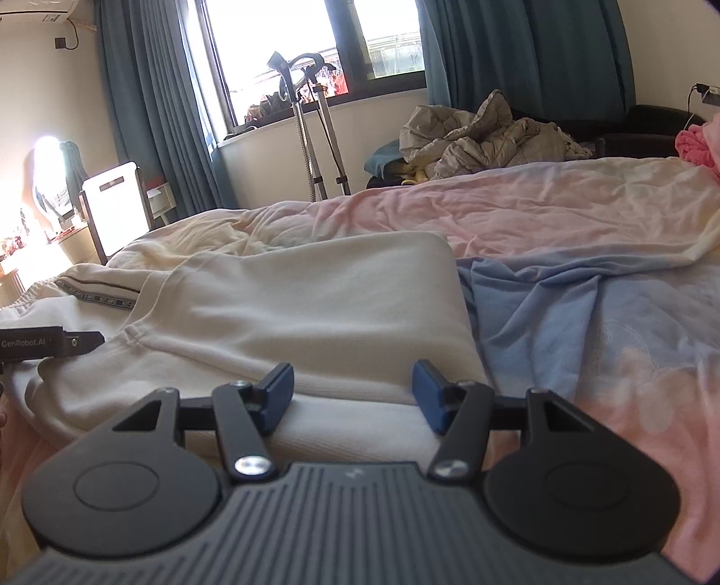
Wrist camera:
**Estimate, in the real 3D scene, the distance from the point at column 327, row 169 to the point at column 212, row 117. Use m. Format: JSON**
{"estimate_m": 0.79}

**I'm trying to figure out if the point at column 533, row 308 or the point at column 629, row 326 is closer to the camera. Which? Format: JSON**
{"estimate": "point at column 629, row 326"}

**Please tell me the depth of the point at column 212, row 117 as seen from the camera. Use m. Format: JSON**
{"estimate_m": 1.63}

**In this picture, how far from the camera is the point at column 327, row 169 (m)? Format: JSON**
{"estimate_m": 1.61}

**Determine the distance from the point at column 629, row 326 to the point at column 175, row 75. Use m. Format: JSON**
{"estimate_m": 2.09}

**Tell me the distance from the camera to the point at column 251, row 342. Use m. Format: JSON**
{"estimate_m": 0.19}

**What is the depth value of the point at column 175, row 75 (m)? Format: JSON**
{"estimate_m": 1.40}

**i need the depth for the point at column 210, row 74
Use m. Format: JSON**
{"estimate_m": 1.59}

